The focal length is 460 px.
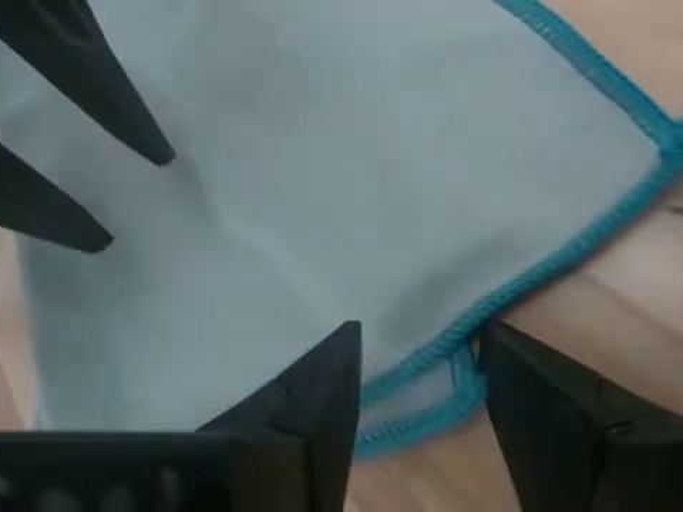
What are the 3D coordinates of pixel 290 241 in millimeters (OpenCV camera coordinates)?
(-13, -4, 127)

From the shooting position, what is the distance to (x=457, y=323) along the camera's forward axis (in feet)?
0.328

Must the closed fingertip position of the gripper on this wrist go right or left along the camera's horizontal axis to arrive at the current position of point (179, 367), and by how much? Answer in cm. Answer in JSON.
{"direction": "left", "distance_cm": 6.5}

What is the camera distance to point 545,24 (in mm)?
105

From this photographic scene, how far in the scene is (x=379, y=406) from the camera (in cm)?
10.4

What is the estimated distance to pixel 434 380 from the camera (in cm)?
10.0

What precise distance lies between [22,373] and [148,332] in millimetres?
57

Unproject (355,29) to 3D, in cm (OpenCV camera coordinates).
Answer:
(0.4, -6.5, 13.2)

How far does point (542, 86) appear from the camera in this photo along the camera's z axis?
0.102 m

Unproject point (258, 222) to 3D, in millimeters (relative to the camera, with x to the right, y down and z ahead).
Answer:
(-23, -10, 134)

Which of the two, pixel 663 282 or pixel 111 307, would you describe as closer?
pixel 663 282

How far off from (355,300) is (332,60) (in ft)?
0.233

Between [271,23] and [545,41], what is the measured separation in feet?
0.285

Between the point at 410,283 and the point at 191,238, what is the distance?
7.4 cm

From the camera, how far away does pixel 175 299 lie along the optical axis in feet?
0.466

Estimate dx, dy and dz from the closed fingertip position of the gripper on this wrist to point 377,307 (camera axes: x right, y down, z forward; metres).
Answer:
(-0.010, -0.007, 0.002)

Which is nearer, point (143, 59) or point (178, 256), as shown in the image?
point (178, 256)

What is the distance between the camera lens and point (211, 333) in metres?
0.133

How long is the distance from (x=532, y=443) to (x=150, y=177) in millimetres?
142

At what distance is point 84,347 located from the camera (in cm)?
15.5

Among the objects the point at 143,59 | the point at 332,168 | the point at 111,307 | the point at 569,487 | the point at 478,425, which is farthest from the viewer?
the point at 143,59

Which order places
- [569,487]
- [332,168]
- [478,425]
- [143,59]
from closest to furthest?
1. [569,487]
2. [478,425]
3. [332,168]
4. [143,59]

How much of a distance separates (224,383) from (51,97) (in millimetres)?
155

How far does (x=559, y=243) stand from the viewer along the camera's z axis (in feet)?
0.302

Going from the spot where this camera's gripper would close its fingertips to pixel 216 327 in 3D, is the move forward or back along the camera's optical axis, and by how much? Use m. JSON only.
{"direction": "forward", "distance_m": 0.025}

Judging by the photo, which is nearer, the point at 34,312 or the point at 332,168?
the point at 332,168

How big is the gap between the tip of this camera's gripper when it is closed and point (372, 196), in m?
0.037
